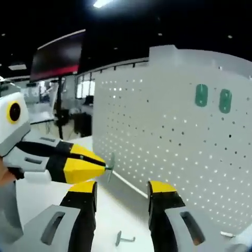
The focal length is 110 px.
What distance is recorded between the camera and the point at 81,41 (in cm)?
53.5

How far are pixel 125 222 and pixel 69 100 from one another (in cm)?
518.9

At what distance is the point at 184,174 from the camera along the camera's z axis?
213 millimetres

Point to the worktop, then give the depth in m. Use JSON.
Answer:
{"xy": [109, 215], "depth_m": 0.222}

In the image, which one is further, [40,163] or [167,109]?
[167,109]

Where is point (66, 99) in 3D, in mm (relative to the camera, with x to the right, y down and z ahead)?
(-2667, -1244, 4401)

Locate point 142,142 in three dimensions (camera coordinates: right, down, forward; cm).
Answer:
(4.5, 4.4, 29.5)

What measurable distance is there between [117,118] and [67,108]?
4776mm

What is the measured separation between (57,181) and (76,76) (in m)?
5.909

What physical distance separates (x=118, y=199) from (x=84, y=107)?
2.912 meters

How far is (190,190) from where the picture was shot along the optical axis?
20.1 cm

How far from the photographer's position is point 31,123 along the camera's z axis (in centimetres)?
57.0

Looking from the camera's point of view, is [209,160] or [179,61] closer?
[209,160]

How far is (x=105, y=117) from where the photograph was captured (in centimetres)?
40.1

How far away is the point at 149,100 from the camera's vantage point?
0.867 feet

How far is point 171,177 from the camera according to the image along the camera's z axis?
9.39 inches

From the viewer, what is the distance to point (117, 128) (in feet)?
1.198
